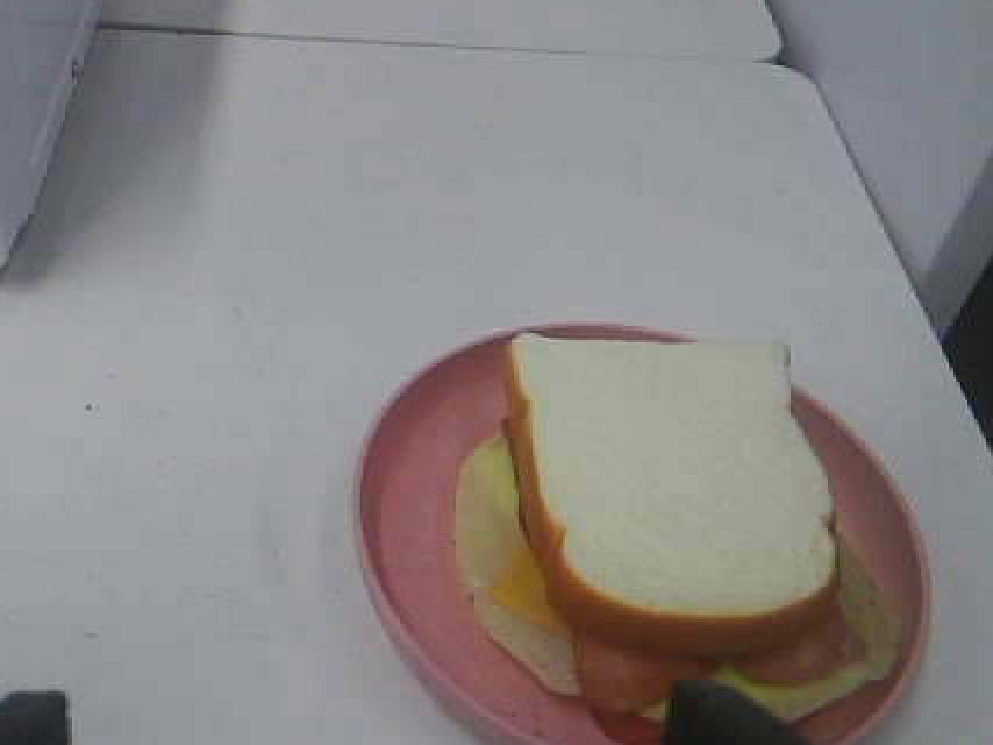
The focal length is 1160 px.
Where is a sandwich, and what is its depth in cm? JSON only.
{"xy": [649, 541], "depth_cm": 38.4}
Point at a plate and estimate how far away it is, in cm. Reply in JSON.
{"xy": [447, 408], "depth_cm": 47.2}
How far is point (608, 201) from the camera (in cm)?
59.3
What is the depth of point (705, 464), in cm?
40.9
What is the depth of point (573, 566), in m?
0.38
